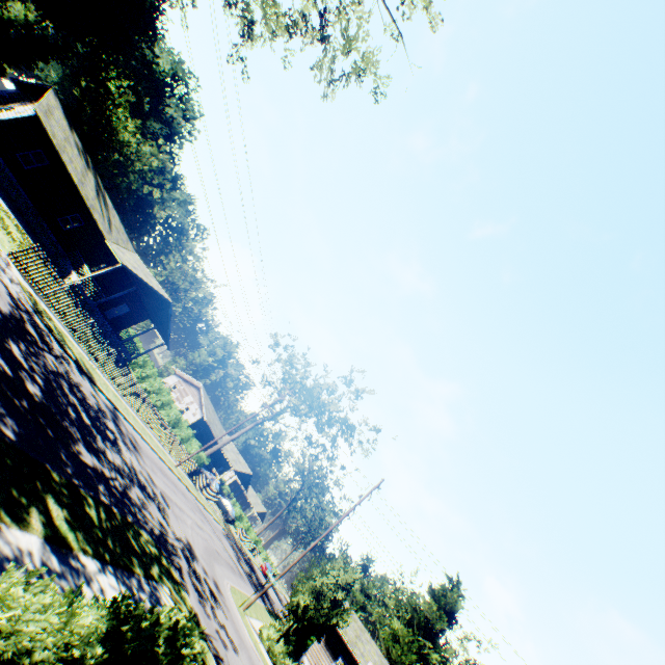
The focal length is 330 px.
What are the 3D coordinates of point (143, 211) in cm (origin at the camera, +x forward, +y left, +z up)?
(7225, 4098, 2630)

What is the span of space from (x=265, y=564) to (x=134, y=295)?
51.2 meters

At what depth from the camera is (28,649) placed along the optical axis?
3.57 metres

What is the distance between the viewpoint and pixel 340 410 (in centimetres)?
4578

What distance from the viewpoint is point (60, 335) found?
15453 mm

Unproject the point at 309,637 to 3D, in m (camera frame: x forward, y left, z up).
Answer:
(26.52, 1.86, -24.32)

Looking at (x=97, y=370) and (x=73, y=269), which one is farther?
(x=73, y=269)

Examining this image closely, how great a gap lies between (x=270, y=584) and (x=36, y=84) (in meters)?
42.5

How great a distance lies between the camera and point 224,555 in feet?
87.1

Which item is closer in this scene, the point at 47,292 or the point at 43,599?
the point at 43,599

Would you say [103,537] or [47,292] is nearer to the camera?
[103,537]

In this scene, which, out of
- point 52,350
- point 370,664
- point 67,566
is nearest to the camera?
point 67,566

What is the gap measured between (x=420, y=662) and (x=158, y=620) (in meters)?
46.7

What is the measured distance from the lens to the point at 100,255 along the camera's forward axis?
3117 cm

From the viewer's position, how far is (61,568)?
19.0ft

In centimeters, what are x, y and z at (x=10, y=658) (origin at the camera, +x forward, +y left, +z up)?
(334, 323, -327)

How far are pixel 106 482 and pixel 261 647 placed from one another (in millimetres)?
15569

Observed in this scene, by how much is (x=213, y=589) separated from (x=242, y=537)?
4310cm

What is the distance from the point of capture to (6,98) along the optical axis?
2664 cm

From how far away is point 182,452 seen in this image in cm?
3058

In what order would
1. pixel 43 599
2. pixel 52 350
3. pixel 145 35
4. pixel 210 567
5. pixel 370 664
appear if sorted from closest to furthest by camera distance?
pixel 43 599
pixel 52 350
pixel 210 567
pixel 370 664
pixel 145 35

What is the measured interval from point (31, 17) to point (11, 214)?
8289 centimetres

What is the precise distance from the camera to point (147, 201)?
72.2 meters
